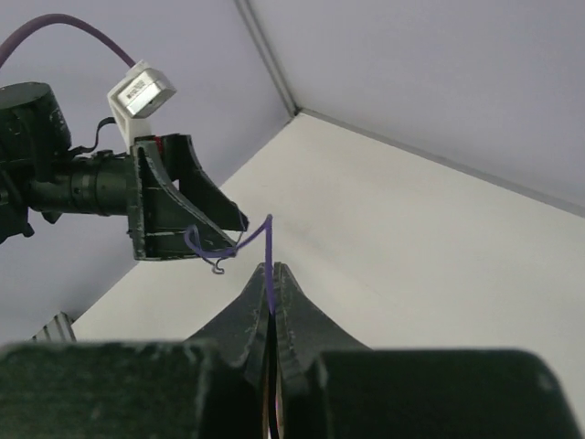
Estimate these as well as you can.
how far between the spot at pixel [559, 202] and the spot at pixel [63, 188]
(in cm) 64.3 centimetres
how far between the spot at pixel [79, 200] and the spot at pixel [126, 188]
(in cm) 6.3 centimetres
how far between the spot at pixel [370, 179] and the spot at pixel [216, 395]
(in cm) 73.4 centimetres
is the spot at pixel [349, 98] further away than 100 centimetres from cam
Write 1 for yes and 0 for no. 0
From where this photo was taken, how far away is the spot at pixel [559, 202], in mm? 587 millimetres
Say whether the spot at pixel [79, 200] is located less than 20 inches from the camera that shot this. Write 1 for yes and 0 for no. 1
